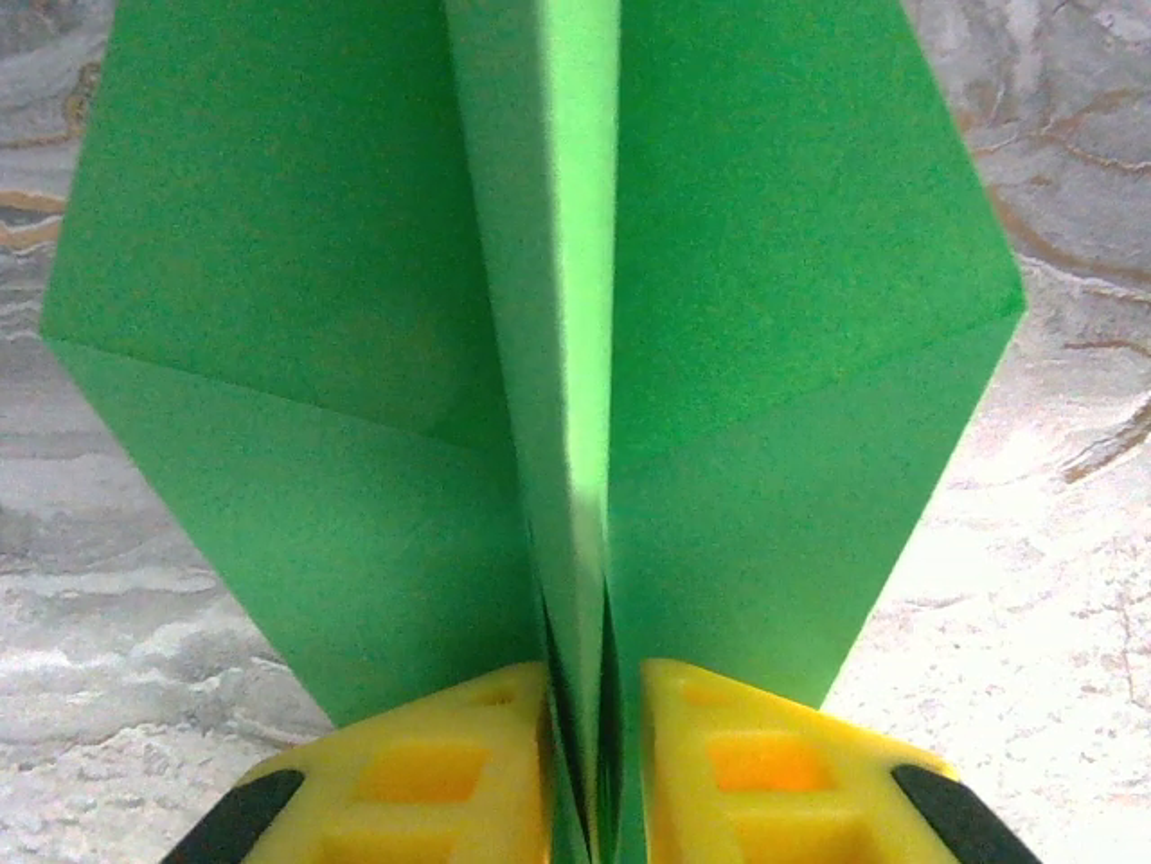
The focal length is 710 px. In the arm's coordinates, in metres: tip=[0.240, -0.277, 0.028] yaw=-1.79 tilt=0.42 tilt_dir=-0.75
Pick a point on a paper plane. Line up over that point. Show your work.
Paper plane: at (774, 360)
Spot straight below the gripper: (594, 698)
Error right in the image ≈ 0.022 m
Error up in the image ≈ 0.044 m
Image right, in the arm's axes = (cos(yaw), sin(yaw)) = (cos(-1.79), sin(-1.79)) = (-0.217, -0.976)
Image up, in the arm's axes = (-sin(yaw), cos(yaw)) = (0.976, -0.217)
Move = error right × image right + error up × image up = 0.022 × (-0.217, -0.976) + 0.044 × (0.976, -0.217) = (0.038, -0.031) m
Goal = tip + move = (0.240, -0.277) + (0.038, -0.031) = (0.278, -0.308) m
Length of the move = √(0.038² + (-0.031)²) = 0.049 m
Lined up already (within 0.02 m)? 0.049 ≥ 0.02, so no
